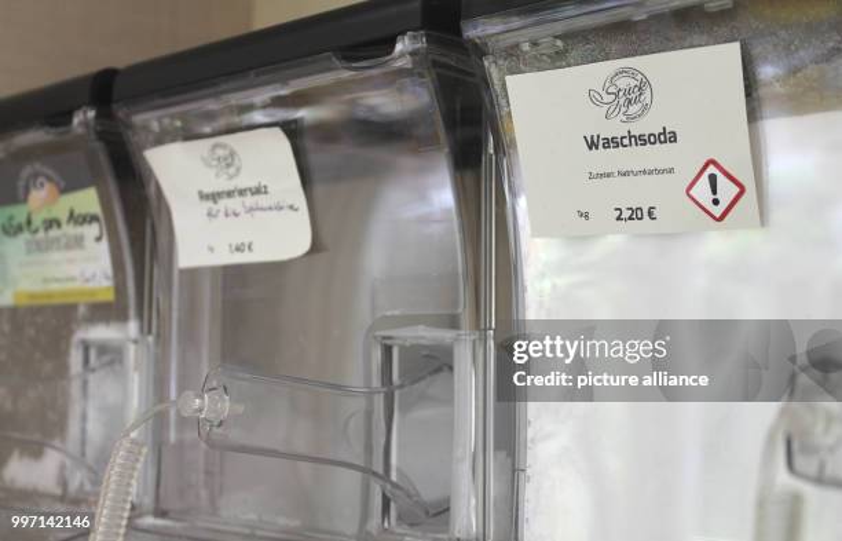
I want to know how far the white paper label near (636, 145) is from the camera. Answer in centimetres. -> 57.1 cm.
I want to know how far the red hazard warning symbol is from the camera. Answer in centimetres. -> 55.6 cm.
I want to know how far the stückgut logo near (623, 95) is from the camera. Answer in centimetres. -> 57.1 cm.
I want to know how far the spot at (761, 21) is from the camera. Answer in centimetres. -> 54.5 cm.
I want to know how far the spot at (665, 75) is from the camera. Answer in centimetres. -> 56.1 cm.
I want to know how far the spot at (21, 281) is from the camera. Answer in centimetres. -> 83.4 cm.
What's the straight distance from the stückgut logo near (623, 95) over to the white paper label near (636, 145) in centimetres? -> 2.1 cm.
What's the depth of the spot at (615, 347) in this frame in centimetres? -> 59.0 cm.
